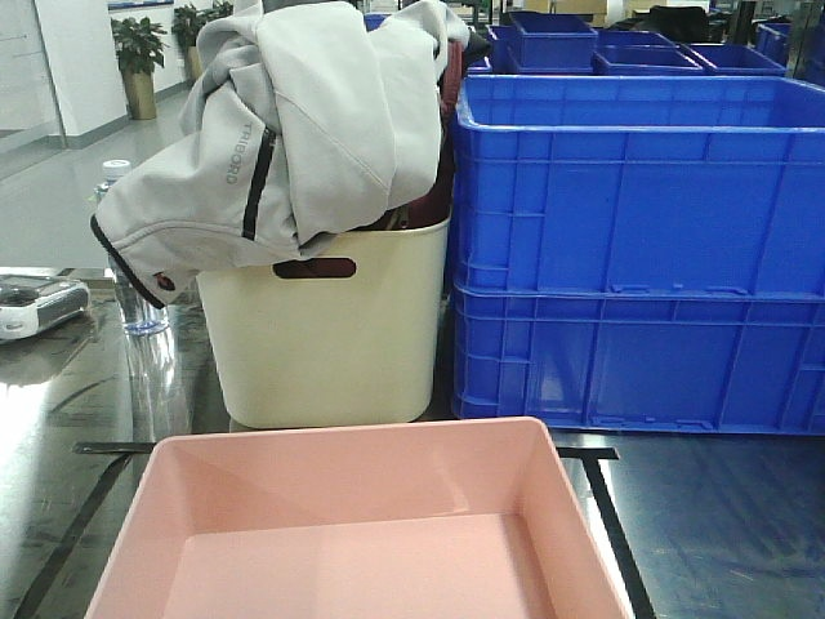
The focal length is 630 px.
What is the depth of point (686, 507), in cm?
59.2
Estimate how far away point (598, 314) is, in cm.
62.5
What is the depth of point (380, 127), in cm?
49.0
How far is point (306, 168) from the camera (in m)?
0.463
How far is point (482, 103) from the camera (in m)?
0.831
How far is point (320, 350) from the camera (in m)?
0.633
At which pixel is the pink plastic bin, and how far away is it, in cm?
(484, 513), 57.4 cm
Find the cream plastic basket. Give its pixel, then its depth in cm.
(346, 332), 62.6 cm
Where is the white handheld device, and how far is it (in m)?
(31, 304), 0.826 m
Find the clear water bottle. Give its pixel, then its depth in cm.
(143, 316), 86.7 cm
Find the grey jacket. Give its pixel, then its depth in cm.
(300, 125), 45.9 cm
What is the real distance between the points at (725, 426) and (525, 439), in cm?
26.8
